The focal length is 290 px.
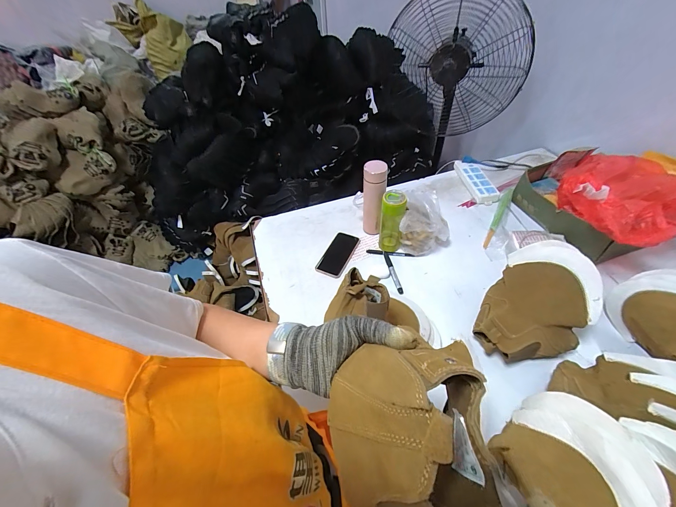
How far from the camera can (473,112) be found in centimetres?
131.8

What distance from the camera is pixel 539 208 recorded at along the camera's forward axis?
2.918ft

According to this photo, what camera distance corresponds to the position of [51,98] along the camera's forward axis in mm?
1603

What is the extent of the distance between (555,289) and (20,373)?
2.590ft

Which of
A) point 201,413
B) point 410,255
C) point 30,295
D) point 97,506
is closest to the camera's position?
point 97,506

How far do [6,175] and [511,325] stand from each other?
2.248 metres

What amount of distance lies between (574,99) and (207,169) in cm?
178.9

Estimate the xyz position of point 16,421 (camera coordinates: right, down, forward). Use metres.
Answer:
(-0.155, 0.081, 0.138)

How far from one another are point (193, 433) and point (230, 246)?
1.548 metres

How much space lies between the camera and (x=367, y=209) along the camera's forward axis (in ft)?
2.879

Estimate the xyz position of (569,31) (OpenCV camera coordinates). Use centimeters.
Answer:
(83.0, -79.6, 102.3)

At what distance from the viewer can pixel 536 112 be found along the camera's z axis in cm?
123.4

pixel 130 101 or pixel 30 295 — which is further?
pixel 130 101

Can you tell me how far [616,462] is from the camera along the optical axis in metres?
0.347

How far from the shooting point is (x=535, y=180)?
0.976m

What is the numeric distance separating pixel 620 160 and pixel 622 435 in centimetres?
91.0

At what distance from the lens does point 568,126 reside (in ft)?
4.096

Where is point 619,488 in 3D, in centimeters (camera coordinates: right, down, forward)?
(33.4, 27.9, 33.9)

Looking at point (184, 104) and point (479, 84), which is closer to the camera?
point (479, 84)

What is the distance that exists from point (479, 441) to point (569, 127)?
156.6 centimetres

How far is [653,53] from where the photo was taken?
3.260 ft

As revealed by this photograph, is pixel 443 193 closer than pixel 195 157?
Yes

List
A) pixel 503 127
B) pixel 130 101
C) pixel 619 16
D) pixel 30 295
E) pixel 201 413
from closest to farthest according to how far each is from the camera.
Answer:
pixel 30 295 → pixel 201 413 → pixel 619 16 → pixel 503 127 → pixel 130 101
